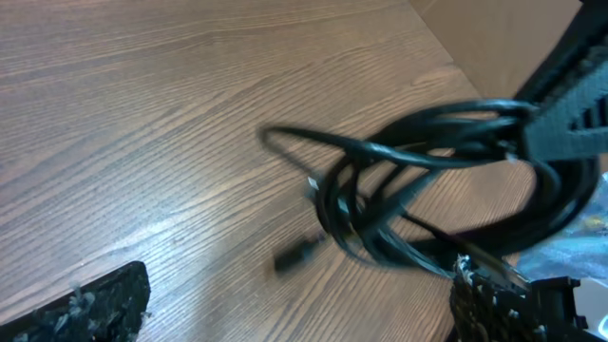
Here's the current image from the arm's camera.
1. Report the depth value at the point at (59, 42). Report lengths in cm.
The camera is 36.2cm from the point at (59, 42).
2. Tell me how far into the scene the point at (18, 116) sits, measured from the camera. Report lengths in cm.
It's roughly 31.3cm from the lens.
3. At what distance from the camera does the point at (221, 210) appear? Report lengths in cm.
Maybe 37.5cm.
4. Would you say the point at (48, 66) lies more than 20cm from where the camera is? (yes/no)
yes
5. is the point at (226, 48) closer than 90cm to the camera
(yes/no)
yes
